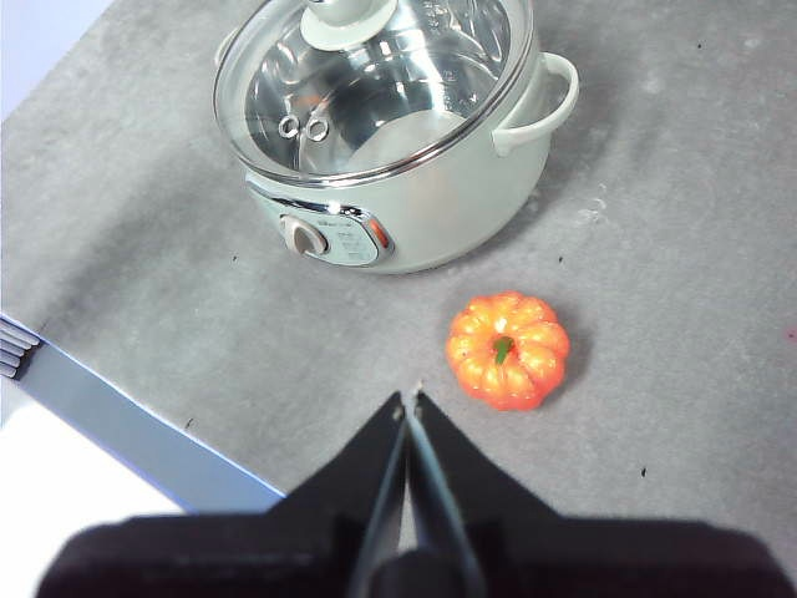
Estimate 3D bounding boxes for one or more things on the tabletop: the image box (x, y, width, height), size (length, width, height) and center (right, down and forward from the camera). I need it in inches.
orange pumpkin: [446, 292, 123, 118], [2.9, 2.9, 2.1], [3.0, 1.6, 15.2] in

